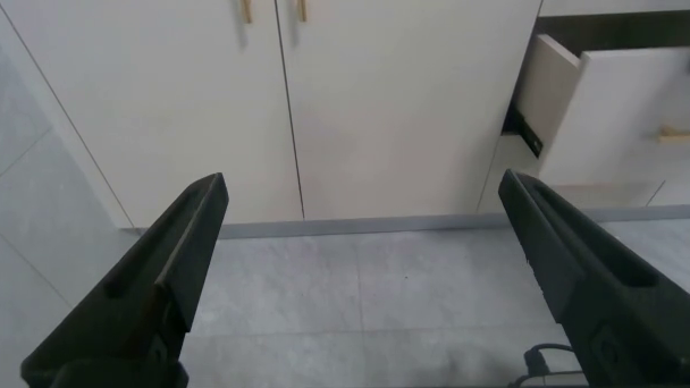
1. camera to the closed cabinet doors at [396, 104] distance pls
Around 695 mm
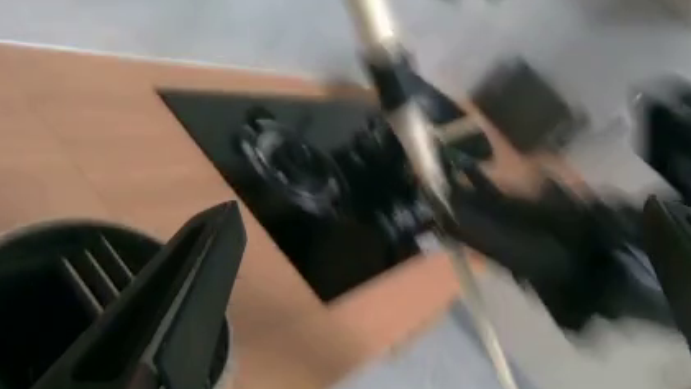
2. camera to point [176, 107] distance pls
Around 838 mm
